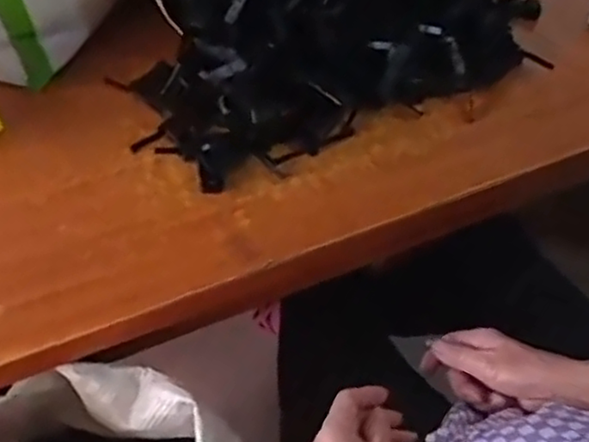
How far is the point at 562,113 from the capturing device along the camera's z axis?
2.124ft

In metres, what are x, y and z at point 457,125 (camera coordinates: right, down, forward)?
(0.156, -0.092, 0.651)

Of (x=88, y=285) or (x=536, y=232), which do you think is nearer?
(x=88, y=285)

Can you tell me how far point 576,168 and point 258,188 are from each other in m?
0.303

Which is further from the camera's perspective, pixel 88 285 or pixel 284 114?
pixel 284 114

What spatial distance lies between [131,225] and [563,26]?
53.2 centimetres

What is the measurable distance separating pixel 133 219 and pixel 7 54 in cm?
22.2

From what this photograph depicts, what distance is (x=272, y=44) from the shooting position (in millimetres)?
664

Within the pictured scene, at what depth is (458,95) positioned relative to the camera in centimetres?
67.5

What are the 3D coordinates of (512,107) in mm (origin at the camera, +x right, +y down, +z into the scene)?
(210, -110, 649)

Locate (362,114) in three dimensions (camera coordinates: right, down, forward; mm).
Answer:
(67, -103, 670)

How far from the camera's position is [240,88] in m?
0.637

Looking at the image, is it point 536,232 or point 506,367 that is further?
point 536,232

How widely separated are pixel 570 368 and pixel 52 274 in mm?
426

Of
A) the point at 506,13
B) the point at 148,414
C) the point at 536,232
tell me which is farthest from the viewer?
the point at 536,232

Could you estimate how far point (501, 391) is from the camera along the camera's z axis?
0.551 meters

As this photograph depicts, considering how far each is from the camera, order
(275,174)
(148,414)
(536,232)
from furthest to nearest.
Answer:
(536,232) → (275,174) → (148,414)

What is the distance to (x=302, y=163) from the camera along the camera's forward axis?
631mm

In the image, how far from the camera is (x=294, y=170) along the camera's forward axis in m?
0.620

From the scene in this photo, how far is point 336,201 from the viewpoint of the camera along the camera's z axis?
2.036 feet

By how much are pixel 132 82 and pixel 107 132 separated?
0.069m

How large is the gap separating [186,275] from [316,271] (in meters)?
0.111

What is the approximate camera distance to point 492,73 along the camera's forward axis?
67.9 centimetres
